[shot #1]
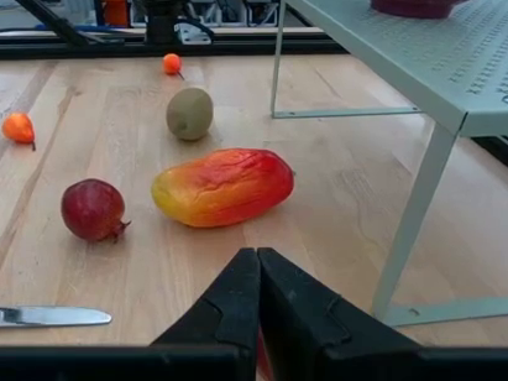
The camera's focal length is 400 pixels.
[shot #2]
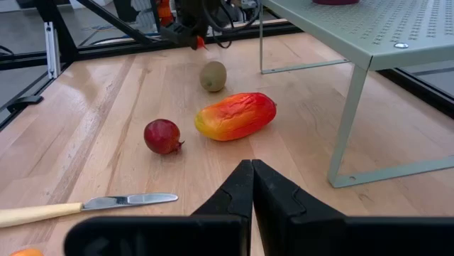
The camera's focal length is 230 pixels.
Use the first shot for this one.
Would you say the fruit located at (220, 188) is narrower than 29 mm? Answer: No
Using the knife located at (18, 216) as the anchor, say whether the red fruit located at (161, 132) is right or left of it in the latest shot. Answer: Right
